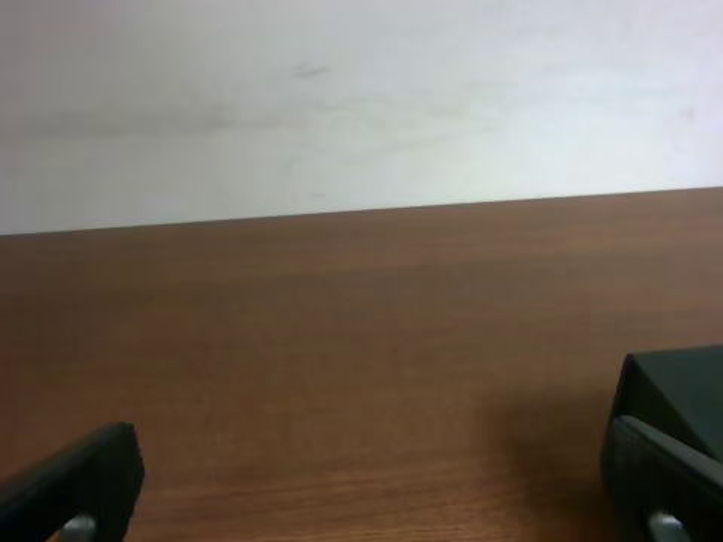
**Question:** Camera-to-spot at pixel (92, 392) range? I need it in cm.
**Answer:** 36.9 centimetres

**Question:** The spot at pixel (207, 172) farther than the spot at pixel (240, 366) by? I need it in cm.
**Answer:** 22.8 centimetres

**Question:** Not the pixel distance, the real one: how far is the spot at pixel (240, 366) from the spot at pixel (146, 210)? I need it in cm.
**Answer:** 34.5 centimetres

**Question:** The spot at pixel (374, 353) is how far from the camera? I need it in cm.
**Answer:** 38.7 centimetres

**Question:** Between the spot at pixel (107, 33) and the spot at pixel (92, 392), how far is it? I need it in cm.
**Answer:** 39.1 centimetres

**Question:** Where along the depth axis is the spot at pixel (204, 79), counting from the camera? I need it in cm.
**Answer:** 55.7 centimetres

**Question:** What is the depth value of the spot at pixel (107, 33)? I need it in cm.
**Answer:** 53.3 centimetres

